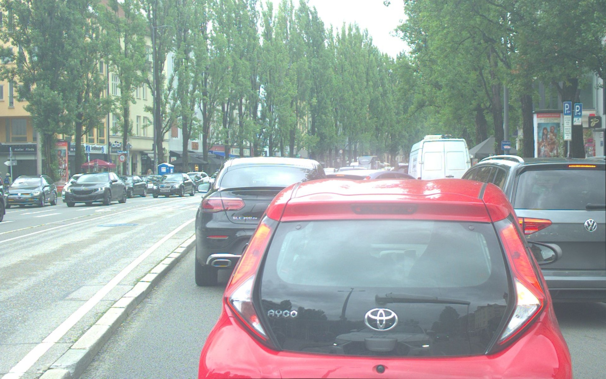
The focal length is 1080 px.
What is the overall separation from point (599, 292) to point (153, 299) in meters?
4.97

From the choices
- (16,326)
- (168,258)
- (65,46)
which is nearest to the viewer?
(16,326)

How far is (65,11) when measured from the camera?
244ft

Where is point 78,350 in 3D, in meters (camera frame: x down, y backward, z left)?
(1.26, -8.34, 1.72)

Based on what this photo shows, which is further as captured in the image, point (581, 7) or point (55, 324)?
point (581, 7)

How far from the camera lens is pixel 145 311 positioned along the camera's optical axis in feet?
36.5

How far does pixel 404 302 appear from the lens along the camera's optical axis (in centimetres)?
519

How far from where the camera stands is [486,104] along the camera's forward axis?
173 feet

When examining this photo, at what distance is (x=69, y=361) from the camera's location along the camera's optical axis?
7.82 m

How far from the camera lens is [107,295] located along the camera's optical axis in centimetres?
1168

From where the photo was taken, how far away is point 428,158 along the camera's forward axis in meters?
36.5

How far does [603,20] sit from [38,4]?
2097 inches

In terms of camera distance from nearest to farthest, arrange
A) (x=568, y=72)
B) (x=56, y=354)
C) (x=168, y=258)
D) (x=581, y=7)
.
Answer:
1. (x=56, y=354)
2. (x=168, y=258)
3. (x=581, y=7)
4. (x=568, y=72)

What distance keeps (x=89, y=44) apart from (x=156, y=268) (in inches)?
2426

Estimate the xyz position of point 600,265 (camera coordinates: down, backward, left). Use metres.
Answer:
(0.73, -9.92, -2.75)

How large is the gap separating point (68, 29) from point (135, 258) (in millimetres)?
61007

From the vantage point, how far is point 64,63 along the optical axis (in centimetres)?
7546

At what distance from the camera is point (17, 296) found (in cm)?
1169

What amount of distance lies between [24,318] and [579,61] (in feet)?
78.6

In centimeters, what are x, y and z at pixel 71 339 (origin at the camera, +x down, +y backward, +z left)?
(126, -891, 189)

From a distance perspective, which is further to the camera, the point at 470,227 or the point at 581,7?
the point at 581,7

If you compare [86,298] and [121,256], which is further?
[121,256]

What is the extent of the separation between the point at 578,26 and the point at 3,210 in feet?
59.2
